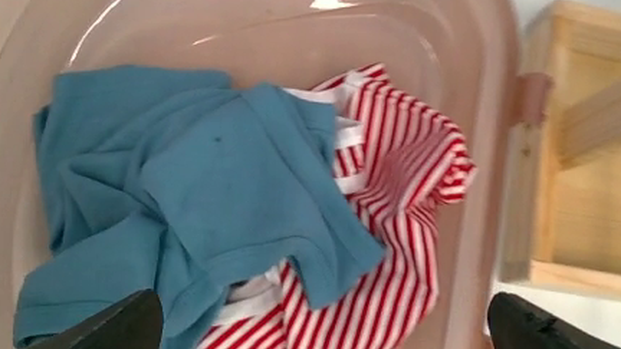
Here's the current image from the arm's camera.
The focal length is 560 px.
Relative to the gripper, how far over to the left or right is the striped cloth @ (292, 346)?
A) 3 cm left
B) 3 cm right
A
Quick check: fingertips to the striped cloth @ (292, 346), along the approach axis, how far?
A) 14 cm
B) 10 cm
B
